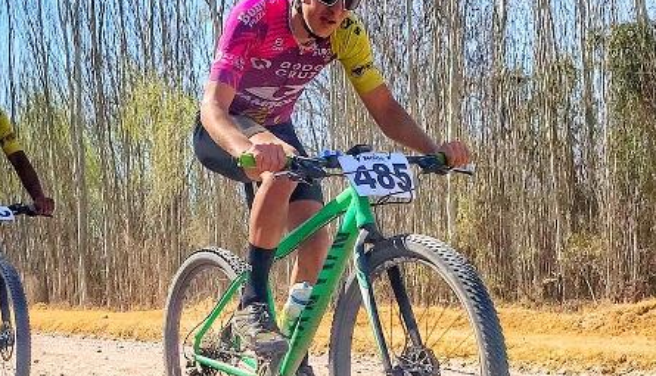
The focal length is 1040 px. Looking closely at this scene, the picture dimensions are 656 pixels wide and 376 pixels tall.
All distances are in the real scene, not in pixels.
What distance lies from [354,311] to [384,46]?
31.6 ft

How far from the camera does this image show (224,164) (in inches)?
156

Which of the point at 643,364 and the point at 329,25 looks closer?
the point at 329,25

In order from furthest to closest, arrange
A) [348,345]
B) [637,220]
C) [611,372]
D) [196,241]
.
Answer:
[196,241]
[637,220]
[611,372]
[348,345]

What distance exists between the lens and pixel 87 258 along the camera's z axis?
650 inches

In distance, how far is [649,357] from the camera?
8.07 meters

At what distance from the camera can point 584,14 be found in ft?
38.1

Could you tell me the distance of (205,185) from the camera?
14.3 meters

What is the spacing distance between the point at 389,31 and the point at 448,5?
38.8 inches

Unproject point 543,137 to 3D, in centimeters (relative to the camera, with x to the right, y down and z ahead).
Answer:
(233, -54, 1157)

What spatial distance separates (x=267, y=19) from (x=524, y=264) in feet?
27.3

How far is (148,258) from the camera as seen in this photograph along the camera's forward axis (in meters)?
15.0

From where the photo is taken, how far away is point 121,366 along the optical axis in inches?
317

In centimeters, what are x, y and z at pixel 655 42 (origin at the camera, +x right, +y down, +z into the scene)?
(350, -156, 1152)

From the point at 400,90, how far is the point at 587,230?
8.88 ft

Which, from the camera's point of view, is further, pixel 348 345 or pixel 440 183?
pixel 440 183

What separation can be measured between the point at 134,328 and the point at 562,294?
4809 millimetres

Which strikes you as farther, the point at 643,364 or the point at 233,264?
the point at 643,364

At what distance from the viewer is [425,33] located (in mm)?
12448

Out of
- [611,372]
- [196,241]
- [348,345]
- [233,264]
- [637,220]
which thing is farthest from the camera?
[196,241]

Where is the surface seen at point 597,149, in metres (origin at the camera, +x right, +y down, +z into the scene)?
(2.91, -0.41, 11.55)

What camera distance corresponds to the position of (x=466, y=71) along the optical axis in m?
12.3

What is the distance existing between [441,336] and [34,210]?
307cm
